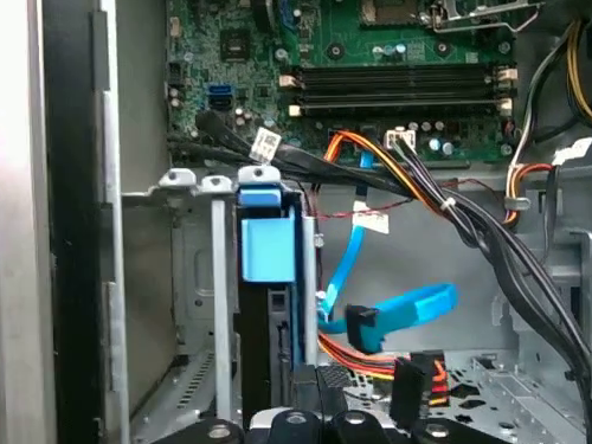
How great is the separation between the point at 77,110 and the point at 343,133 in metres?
0.169

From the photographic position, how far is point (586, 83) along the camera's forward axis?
33.5 cm

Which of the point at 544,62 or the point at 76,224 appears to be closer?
the point at 76,224

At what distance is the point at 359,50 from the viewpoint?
32.8 centimetres

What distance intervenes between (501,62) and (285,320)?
243 millimetres

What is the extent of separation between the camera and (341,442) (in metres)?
0.107

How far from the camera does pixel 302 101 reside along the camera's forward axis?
1.045 feet

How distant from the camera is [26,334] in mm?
361

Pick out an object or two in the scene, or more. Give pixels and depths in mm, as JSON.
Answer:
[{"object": "disk", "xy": [268, 274], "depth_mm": 195}]

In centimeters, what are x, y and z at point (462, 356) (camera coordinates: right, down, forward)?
(12.4, 10.0, 35.4)

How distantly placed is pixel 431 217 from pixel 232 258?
197mm

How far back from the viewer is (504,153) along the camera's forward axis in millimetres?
329

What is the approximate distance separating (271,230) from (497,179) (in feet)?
0.693

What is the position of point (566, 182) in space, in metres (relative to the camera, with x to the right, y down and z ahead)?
(0.152, -0.022, 0.265)

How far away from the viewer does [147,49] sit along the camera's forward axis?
29.0 cm

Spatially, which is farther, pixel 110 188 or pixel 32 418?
pixel 32 418

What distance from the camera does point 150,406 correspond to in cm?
25.1

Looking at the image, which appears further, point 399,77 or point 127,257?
point 399,77
